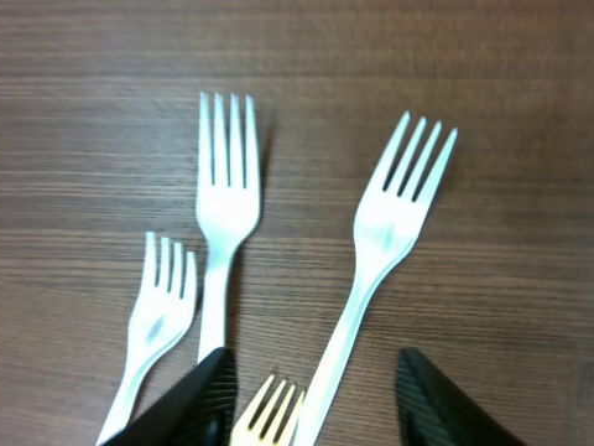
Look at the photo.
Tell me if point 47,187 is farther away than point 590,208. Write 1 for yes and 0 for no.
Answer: 1
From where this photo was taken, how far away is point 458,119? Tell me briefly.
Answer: 161 mm, roughly.
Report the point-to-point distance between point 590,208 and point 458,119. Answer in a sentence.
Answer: I get 64 mm.
